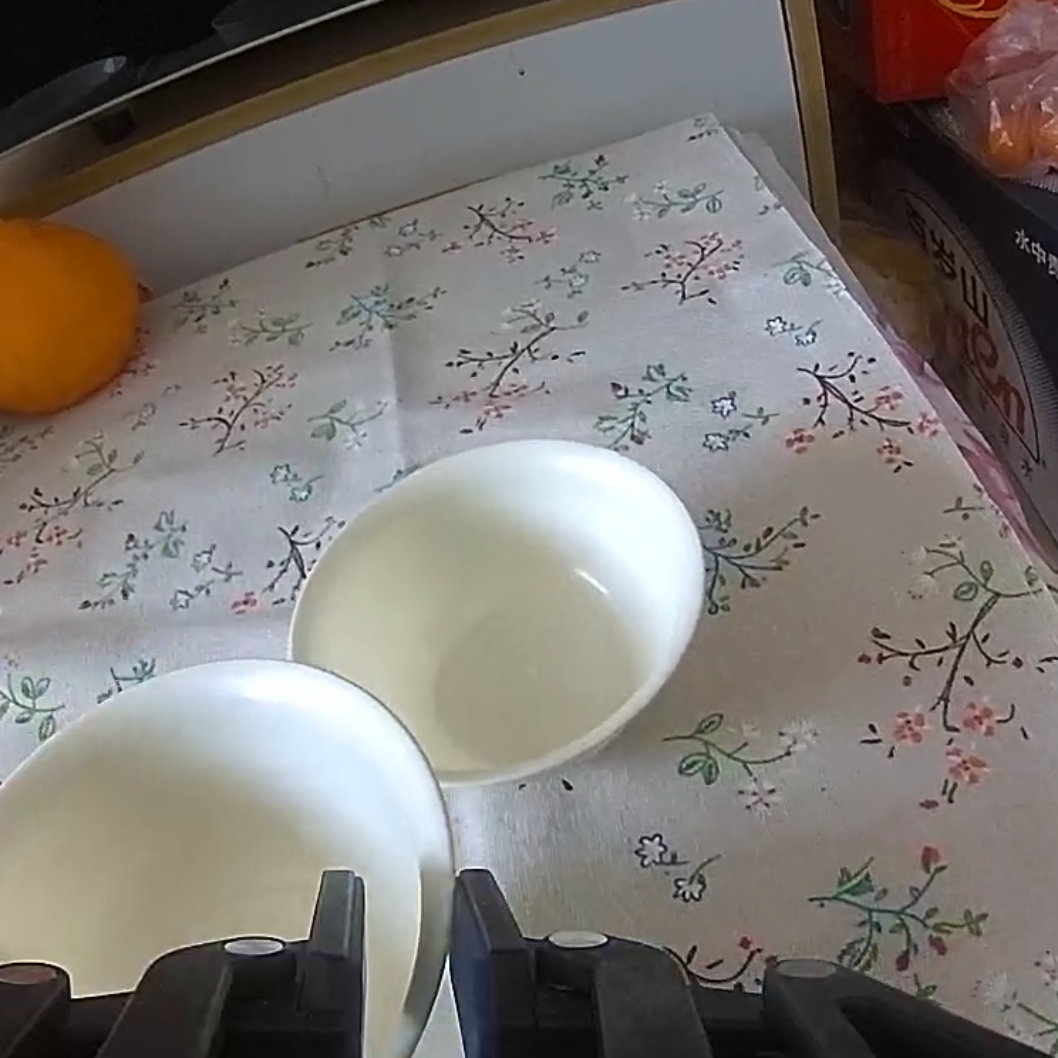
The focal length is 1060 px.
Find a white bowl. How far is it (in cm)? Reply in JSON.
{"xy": [515, 599], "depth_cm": 32.7}
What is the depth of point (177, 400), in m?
0.466
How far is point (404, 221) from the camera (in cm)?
50.1
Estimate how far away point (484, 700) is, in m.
0.310
